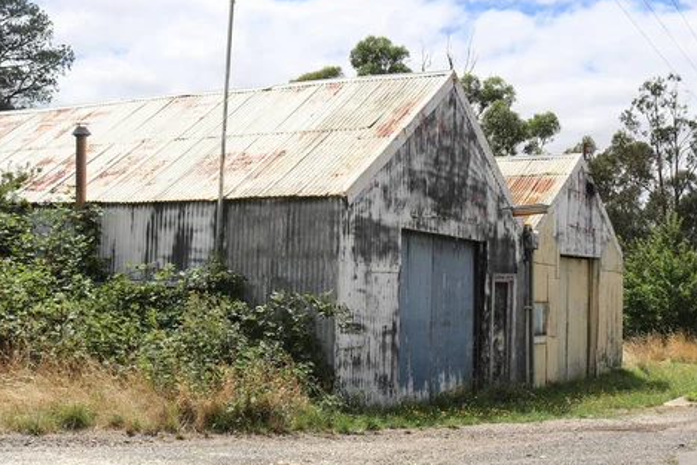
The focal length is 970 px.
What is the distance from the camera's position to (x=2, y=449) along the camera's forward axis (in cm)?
896

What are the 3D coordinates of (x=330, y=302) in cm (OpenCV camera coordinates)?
(-24, 94, 1302)

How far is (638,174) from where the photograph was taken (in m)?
51.0

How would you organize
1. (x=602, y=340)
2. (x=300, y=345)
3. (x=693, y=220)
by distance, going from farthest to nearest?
1. (x=693, y=220)
2. (x=602, y=340)
3. (x=300, y=345)

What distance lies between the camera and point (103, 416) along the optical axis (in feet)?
34.4

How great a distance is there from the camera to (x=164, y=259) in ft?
48.1

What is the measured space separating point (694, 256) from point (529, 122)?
14570 mm

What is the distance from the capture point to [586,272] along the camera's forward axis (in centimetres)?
2287

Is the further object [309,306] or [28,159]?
[28,159]

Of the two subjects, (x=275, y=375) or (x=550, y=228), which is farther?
(x=550, y=228)

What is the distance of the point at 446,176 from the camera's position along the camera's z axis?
52.1 ft

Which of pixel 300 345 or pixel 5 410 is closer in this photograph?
pixel 5 410

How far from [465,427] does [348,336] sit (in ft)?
6.49

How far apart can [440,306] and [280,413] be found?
5.22 meters

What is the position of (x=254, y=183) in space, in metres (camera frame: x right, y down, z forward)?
(-1.38, -0.72, 14.31)

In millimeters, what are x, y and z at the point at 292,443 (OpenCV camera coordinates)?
(-612, 2286, 10483)

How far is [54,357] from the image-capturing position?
11.7 m

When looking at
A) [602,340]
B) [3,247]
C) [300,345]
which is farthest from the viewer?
[602,340]

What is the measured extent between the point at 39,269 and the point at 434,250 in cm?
615

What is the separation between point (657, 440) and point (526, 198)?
1005cm

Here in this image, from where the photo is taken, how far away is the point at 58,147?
18.7 meters

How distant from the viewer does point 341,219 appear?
1316cm

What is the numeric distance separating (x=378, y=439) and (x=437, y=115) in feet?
20.3
